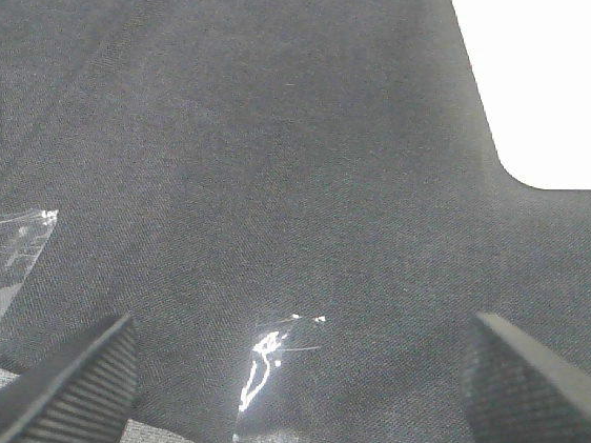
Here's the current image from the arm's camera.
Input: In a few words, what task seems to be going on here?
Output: Possibly picking up clear plastic
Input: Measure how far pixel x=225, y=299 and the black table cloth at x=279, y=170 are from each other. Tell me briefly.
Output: Looks like 12.0 cm.
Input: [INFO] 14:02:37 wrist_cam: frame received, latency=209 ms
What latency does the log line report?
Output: The log line reports a latency of 209 ms.
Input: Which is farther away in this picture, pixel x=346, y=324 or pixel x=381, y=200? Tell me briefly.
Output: That's pixel x=381, y=200.
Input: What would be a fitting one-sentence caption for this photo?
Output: A gripper hovers over a dark fabric surface with shiny clear plastic on it.
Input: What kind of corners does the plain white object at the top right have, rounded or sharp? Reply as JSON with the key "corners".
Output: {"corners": "rounded"}
